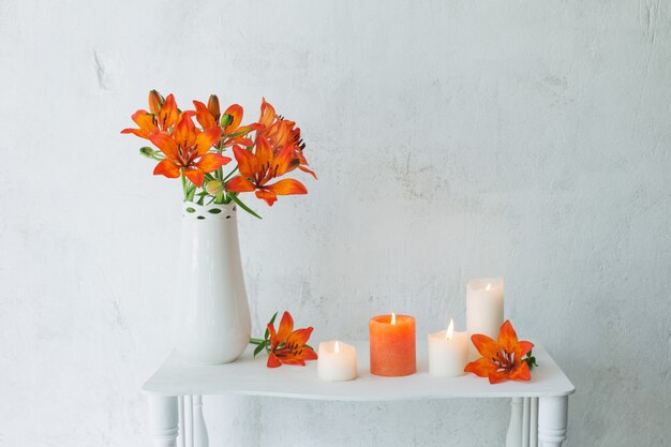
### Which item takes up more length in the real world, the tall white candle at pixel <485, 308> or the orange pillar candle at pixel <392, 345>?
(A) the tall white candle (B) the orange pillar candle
A

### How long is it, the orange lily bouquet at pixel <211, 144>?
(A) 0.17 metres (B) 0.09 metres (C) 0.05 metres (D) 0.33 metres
D

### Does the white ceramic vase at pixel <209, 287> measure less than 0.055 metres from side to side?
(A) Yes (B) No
B

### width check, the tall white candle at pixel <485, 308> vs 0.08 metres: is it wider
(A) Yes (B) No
B

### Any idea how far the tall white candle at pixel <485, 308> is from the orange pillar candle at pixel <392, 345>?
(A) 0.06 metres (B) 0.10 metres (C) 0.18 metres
C

